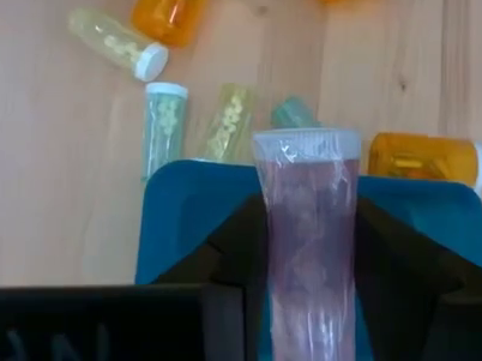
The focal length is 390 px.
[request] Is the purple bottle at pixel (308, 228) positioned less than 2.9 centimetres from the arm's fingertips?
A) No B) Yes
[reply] B)
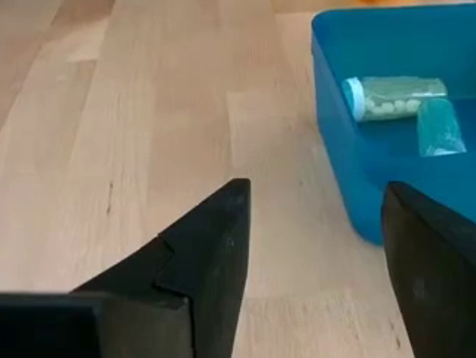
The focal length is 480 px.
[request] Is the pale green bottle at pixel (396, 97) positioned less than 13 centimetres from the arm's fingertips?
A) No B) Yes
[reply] A)
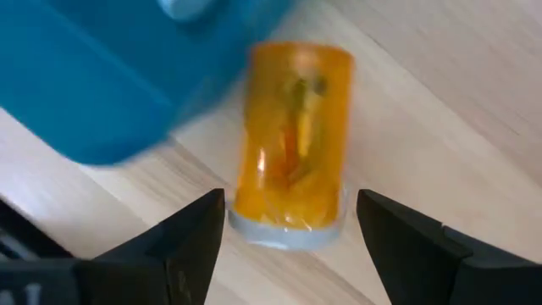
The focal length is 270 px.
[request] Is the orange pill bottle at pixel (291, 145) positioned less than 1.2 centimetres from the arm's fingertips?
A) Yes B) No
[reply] B)
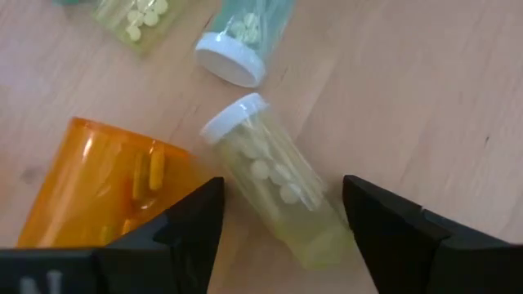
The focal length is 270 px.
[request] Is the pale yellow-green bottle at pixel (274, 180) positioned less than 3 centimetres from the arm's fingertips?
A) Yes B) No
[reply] A)
